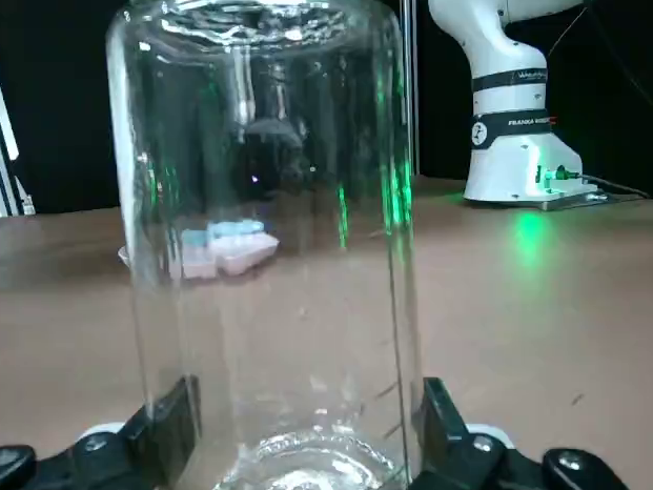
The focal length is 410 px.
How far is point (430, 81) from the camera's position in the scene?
47.88 inches

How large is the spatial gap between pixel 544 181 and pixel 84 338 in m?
0.639

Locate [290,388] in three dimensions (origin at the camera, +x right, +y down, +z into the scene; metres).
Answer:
(-0.009, 0.038, 0.107)

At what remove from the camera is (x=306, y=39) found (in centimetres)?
9.6

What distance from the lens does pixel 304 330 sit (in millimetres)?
107

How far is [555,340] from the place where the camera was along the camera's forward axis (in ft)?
0.787

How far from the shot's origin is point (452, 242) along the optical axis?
483 millimetres

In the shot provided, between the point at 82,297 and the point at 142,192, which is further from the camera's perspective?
the point at 82,297

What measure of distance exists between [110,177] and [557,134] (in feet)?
3.544

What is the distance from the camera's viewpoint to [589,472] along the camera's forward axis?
0.085 metres

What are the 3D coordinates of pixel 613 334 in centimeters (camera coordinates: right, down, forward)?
(17.1, 5.4, 24.0)

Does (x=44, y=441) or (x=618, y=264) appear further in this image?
(x=618, y=264)

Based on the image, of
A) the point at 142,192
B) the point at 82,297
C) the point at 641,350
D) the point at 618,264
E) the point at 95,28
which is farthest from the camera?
the point at 95,28

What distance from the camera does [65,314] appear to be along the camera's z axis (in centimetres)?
34.3

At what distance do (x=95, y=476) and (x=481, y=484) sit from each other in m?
0.077

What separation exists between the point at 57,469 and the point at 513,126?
2.245 feet

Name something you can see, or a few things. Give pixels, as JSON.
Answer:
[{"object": "glass jar", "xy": [269, 236]}]

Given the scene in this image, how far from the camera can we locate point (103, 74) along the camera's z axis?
3.491 feet
